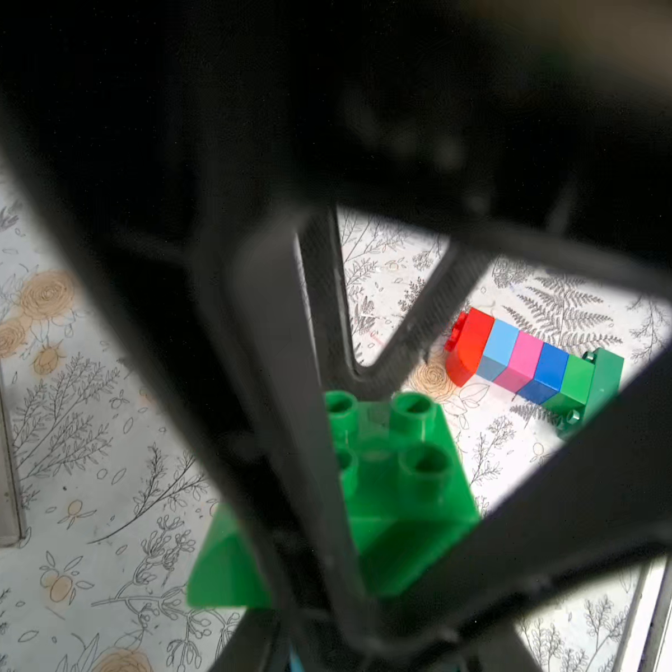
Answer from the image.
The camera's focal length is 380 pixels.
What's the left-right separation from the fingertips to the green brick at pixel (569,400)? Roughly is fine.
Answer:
I'd say 14 centimeters to the right.
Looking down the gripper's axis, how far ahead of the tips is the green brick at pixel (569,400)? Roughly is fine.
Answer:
Estimated 16 centimeters.
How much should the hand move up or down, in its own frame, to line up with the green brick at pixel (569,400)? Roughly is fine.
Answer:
It's 7 centimeters down in the gripper's frame.
